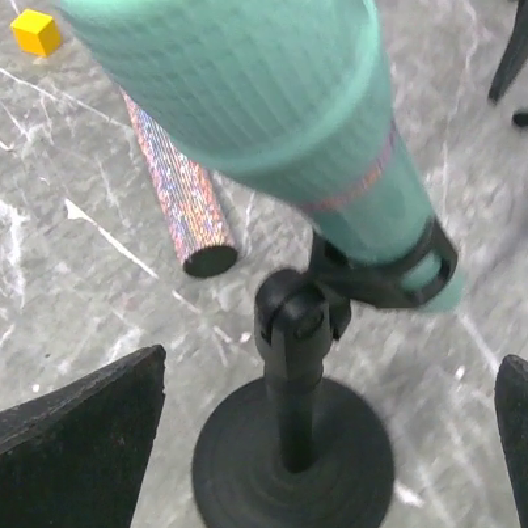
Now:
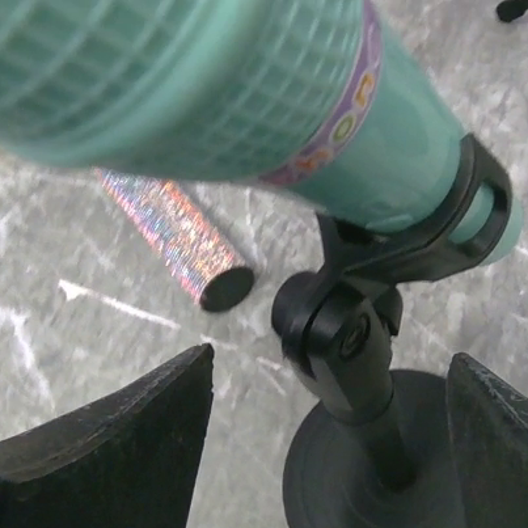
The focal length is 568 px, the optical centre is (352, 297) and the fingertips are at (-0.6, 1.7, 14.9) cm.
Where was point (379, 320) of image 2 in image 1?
[329, 321]
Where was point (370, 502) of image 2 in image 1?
[266, 474]
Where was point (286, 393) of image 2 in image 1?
[227, 365]
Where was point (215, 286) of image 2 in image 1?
[201, 254]
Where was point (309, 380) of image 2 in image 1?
[264, 344]
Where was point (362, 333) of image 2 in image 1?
[315, 324]
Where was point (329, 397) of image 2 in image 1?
[274, 363]
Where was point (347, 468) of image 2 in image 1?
[257, 441]
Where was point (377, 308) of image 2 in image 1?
[331, 313]
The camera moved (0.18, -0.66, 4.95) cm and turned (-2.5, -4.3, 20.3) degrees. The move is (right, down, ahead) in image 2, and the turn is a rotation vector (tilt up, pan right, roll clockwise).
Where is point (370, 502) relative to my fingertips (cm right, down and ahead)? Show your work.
Same point in image 1: (266, 474)
Lens distortion: small
Corrected for the turn = (266, 474) rotated by (2.5, 4.3, -20.3) degrees = (370, 458)
Disparity in y = 458 - 502 = -44 px
Pixels from centre = 458 - 297 = 161 px
Depth = (focal length × move down - pixels from centre × move ahead) / disparity = (568 × (-0.66) - 161 × 4.95) / (-44) = (-374.88 - 796.95) / (-44) = -1171.83 / (-44) = 26.6 cm
Right of the camera = (x - centre x) × depth / focal length = (370 - 352) × 26.6 / 568 = 0.8 cm
Down from the camera = (y - centre y) × depth / focal length = (502 - 297) × 26.6 / 568 = 9.6 cm
From the fingertips = (right, down, depth) - fingertips = (0.8, 9.6, 26.6) - (-0.6, 1.7, 14.9) = (1.4, 7.9, 11.7) cm
Is that point where the fingertips would close? no
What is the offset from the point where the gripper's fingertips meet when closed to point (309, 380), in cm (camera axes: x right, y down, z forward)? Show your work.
Same point in image 1: (264, 344)
Lens distortion: small
Corrected for the turn = (264, 344) rotated by (2.5, 4.3, -20.3) degrees = (324, 339)
Disparity in y = 339 - 380 = -41 px
Pixels from centre = 339 - 297 = 42 px
Depth = (focal length × move down - pixels from centre × move ahead) / disparity = (568 × (-0.66) - 42 × 4.95) / (-41) = (-374.88 - 207.9) / (-41) = -582.78 / (-41) = 14.2 cm
Right of the camera = (x - centre x) × depth / focal length = (309 - 352) × 14.2 / 568 = -1.1 cm
Down from the camera = (y - centre y) × depth / focal length = (380 - 297) × 14.2 / 568 = 2.1 cm
From the fingertips = (right, down, depth) - fingertips = (-1.1, 2.1, 14.2) - (-0.6, 1.7, 14.9) = (-0.5, 0.4, -0.7) cm
Is that point where the fingertips would close? yes
